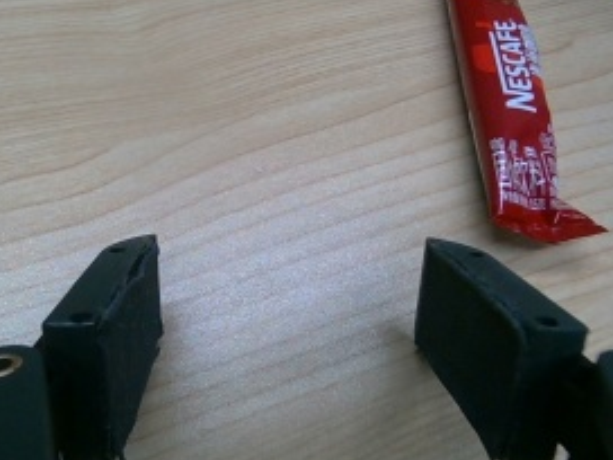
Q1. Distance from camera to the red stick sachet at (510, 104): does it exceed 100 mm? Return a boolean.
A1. true

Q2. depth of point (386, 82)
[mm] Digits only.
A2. 159

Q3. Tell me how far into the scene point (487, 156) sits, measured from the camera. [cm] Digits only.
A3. 13.5

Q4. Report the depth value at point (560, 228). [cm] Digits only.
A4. 12.5

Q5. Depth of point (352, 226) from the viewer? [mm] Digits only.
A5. 128

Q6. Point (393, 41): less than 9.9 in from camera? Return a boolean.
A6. true

